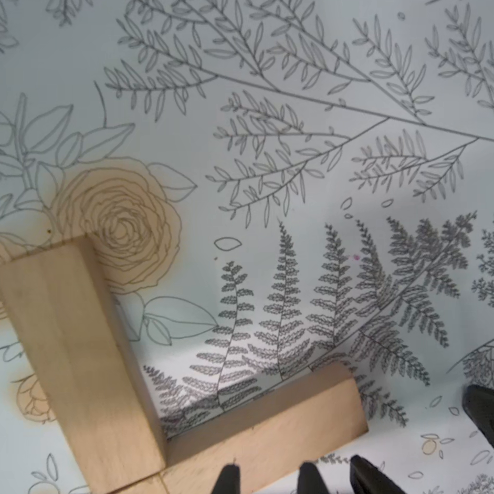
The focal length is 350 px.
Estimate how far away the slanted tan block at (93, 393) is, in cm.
10.4
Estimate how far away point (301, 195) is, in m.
0.126
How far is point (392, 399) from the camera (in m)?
0.153
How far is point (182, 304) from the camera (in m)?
0.123
